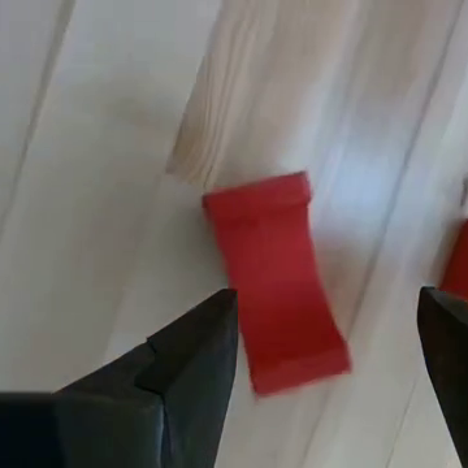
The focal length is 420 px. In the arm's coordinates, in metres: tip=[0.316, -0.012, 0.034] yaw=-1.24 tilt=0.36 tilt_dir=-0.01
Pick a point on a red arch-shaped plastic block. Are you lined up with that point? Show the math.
Red arch-shaped plastic block: pixel (276, 282)
Where the gripper would land: (312, 296)
Gap right in the picture ≈ -0.010 m
Gap up in the picture ≈ 0.005 m
Picture right, in the arm's axes = (cos(yaw), sin(yaw)) = (cos(-1.24), sin(-1.24)) = (0.325, -0.946)
Picture up, in the arm's axes = (-sin(yaw), cos(yaw)) = (0.946, 0.325)
Move = gap right * picture right + gap up * picture up = -0.010 * (0.325, -0.946) + 0.005 * (0.946, 0.325) = (0.001, 0.011) m
Goal = tip + move = (0.316, -0.012) + (0.001, 0.011) = (0.317, -0.001) m
Length of the move = sqrt(0.001^2 + 0.011^2) = 0.011 m
Lined up (within 0.02 m)? 0.011 < 0.02, so yes
